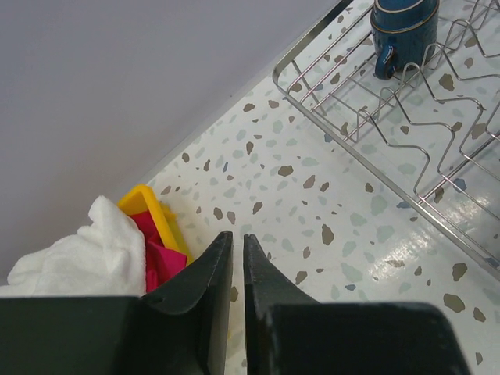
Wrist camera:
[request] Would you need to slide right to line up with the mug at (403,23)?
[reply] yes
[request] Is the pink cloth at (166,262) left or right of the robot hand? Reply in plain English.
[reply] To grasp the pink cloth at (166,262), the jaws have to slide left.
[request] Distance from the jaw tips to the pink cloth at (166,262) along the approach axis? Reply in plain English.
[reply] To be level with the pink cloth at (166,262), the gripper must still advance 3.5in.
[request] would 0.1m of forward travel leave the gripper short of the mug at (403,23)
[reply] yes
